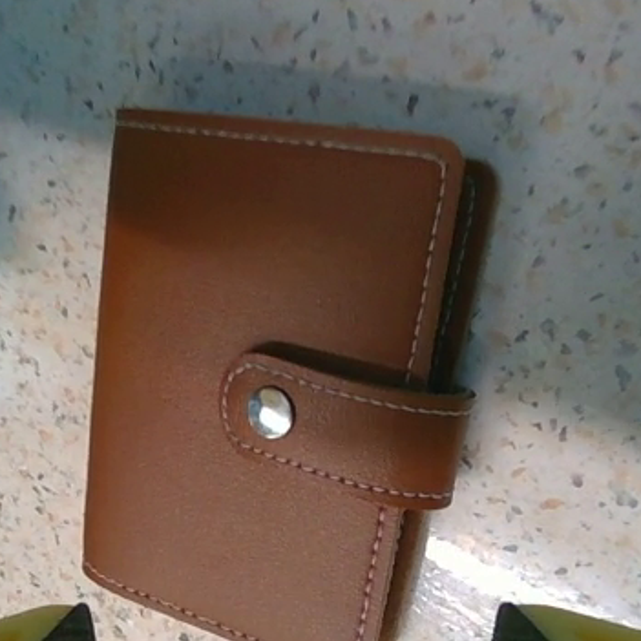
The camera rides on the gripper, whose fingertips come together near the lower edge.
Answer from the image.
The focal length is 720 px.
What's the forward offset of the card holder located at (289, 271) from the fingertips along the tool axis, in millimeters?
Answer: 57 mm
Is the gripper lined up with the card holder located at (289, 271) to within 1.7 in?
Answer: yes
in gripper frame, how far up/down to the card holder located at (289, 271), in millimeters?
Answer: up 31 mm
